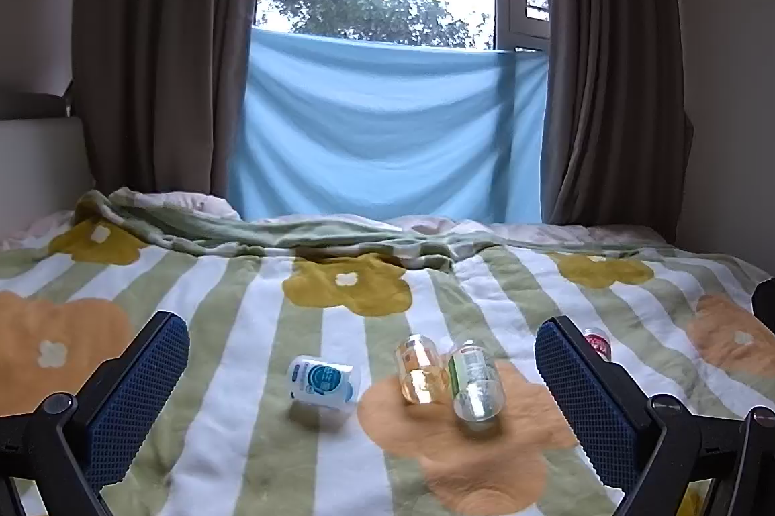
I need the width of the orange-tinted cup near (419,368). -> ~52 mm.
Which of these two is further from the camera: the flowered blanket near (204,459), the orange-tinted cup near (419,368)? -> The orange-tinted cup.
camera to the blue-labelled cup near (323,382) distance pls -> ~437 mm.
